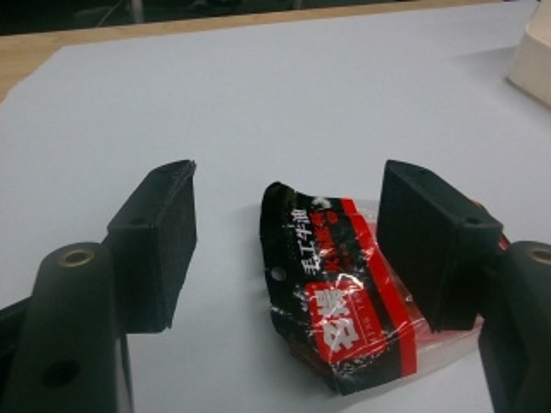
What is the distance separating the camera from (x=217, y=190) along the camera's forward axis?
245mm

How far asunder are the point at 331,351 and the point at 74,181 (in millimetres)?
185

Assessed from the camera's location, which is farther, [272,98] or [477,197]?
[272,98]

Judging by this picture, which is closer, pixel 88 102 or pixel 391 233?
pixel 391 233

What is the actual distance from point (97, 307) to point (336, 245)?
0.162 metres

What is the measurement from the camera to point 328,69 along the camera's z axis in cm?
37.7

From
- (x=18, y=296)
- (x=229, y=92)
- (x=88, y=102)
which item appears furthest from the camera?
(x=229, y=92)

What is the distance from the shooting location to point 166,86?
31.9 cm

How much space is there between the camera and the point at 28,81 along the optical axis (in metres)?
0.300

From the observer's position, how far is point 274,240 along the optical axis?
0.679 feet

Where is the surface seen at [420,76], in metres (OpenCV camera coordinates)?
(0.151, -0.135, 0.392)

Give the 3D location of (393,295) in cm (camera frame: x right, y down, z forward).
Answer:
(5.9, 4.4, 18.8)

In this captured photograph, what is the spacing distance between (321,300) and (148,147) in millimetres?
164

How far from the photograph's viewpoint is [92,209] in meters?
0.220

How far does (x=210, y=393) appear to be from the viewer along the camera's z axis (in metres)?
0.162

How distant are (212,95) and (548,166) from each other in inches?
11.26

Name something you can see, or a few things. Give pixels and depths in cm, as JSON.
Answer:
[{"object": "packet", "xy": [340, 291], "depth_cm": 18.9}]

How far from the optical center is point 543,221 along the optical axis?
0.875 feet
